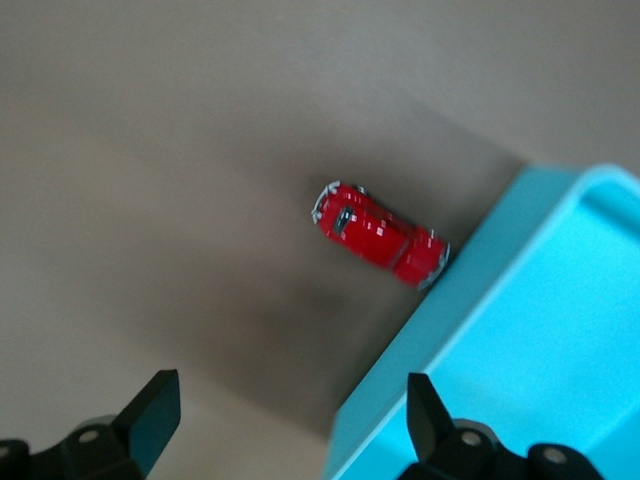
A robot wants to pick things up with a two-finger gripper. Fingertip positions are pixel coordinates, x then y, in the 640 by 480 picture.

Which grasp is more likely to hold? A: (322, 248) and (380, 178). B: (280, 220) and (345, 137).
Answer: A

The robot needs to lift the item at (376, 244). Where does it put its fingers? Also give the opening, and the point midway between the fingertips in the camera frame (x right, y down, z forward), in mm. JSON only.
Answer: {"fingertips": [[359, 260], [399, 201]], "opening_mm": 60, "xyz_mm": [47, -8, 320]}

